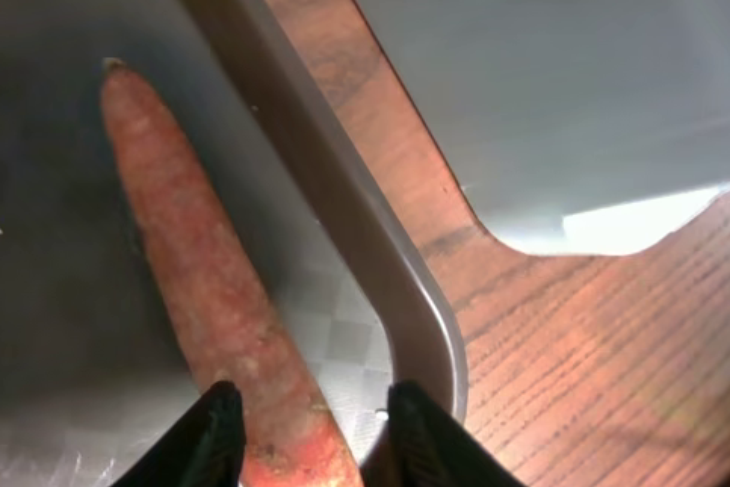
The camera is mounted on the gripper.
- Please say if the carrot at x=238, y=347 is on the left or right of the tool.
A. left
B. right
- A. left
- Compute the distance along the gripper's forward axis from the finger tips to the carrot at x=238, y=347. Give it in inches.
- 0.6 in
